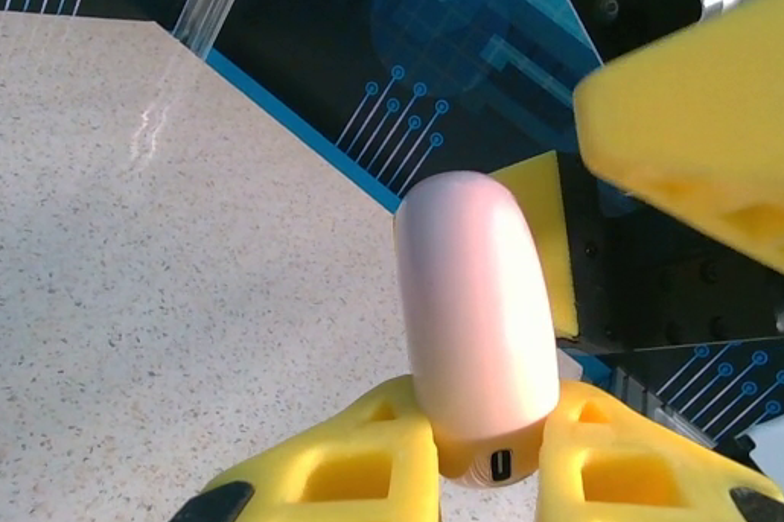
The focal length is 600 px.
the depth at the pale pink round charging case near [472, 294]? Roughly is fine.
Depth: 8 cm.
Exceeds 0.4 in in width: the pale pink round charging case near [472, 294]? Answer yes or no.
yes
